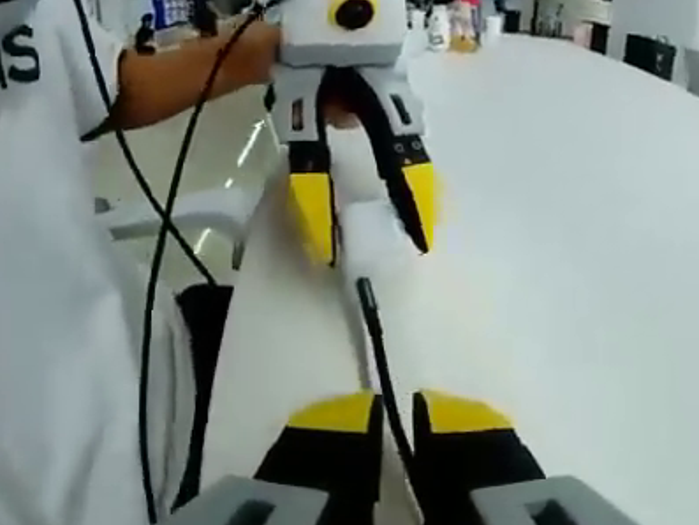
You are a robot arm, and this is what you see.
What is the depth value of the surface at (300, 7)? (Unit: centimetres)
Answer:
17.7
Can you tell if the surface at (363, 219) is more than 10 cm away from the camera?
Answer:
yes
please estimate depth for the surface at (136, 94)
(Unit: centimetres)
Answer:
31.7
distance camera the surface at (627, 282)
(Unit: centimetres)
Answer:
18.9
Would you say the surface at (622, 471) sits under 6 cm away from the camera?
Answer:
no
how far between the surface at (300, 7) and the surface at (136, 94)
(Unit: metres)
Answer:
0.244
